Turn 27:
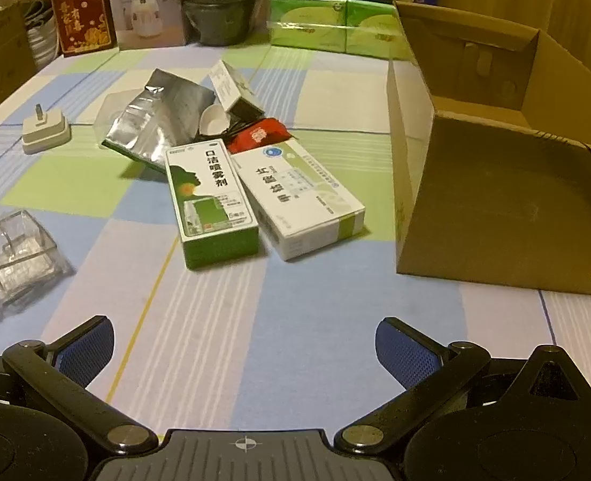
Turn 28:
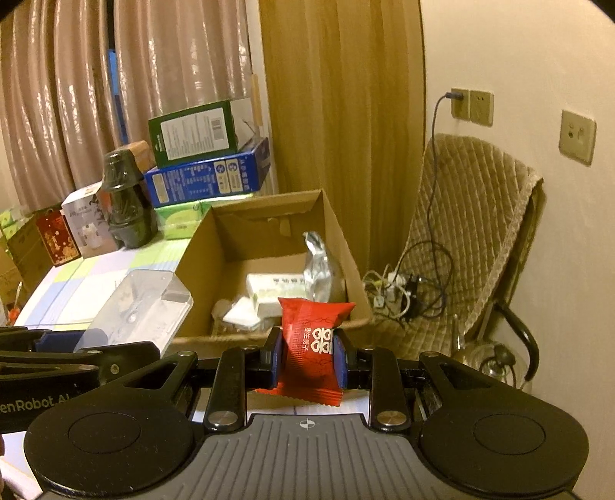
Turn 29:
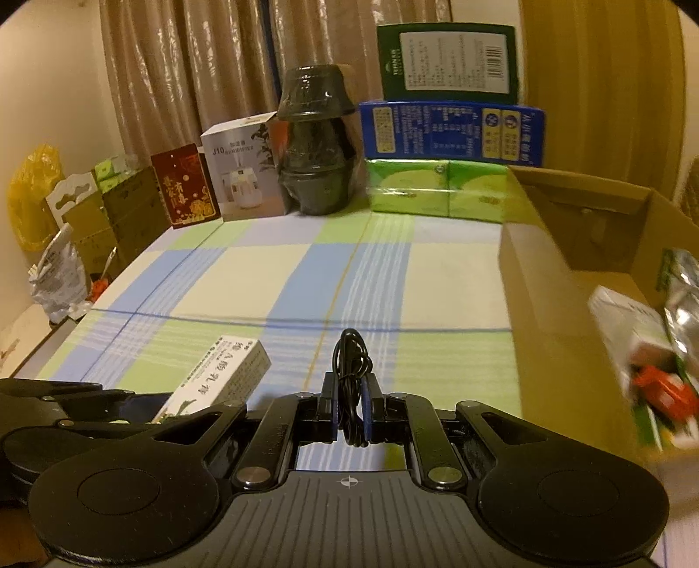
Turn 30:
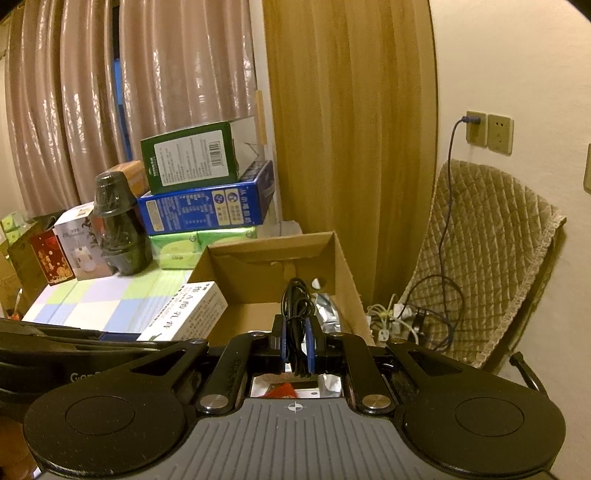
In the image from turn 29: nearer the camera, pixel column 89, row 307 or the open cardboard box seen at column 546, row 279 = open cardboard box seen at column 546, row 279
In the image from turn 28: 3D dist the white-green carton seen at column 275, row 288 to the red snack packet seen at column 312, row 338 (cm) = 26.8
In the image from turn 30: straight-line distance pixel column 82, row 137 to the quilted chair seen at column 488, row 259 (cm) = 192.0
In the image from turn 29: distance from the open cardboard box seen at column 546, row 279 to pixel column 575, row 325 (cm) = 5.8
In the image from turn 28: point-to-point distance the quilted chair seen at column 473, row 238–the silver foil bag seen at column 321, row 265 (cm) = 44.2
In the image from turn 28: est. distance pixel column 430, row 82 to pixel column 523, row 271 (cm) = 61.1
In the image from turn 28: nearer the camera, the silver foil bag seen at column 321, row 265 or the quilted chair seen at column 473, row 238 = silver foil bag
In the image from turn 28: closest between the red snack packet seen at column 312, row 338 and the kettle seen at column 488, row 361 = red snack packet
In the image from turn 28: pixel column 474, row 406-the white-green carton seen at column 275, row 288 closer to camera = pixel column 474, row 406
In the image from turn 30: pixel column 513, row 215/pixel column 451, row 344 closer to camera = pixel column 513, row 215
